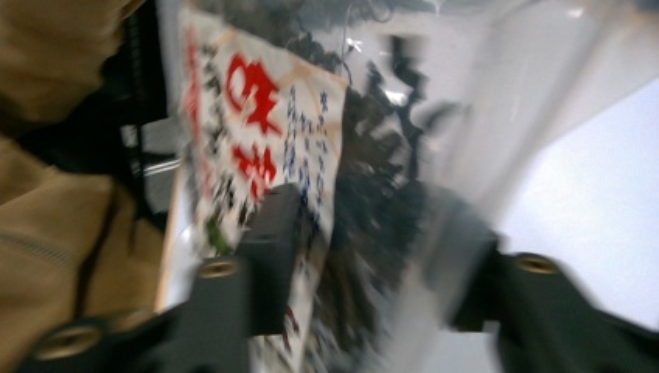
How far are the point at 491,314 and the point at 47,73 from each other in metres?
0.439

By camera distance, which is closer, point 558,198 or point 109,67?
point 558,198

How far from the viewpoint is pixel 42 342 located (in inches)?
2.15

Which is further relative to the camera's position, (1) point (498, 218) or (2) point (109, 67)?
(2) point (109, 67)

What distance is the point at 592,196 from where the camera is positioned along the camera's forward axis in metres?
0.245

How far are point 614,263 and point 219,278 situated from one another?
0.792 ft

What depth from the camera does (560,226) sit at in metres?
0.226

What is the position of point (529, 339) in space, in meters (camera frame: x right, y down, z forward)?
(0.032, 0.025, 0.054)

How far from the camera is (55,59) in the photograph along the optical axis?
33.3 centimetres

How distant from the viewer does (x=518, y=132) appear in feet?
0.920

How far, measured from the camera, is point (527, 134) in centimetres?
28.5

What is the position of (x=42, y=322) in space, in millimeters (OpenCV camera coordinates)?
(-183, 87, 215)

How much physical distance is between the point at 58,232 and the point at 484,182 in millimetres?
324

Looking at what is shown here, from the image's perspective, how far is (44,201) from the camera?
26.6 cm

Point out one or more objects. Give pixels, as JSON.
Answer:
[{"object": "printed label", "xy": [266, 140]}]

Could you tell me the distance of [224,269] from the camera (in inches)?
2.72

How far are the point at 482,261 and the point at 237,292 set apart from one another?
0.051 m

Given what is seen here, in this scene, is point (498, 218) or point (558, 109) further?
point (558, 109)
